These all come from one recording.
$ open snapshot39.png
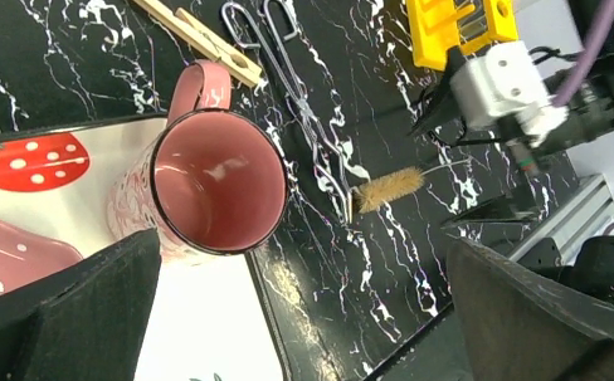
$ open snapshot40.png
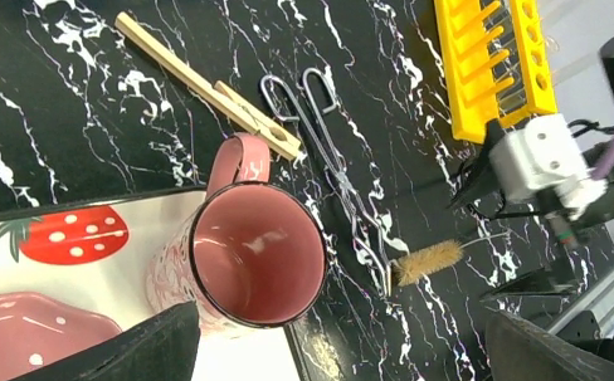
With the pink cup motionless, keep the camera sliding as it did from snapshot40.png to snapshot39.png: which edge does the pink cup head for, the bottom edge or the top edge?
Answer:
the top edge
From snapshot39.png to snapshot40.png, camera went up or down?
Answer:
up
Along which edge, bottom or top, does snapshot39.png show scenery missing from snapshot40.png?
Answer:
bottom
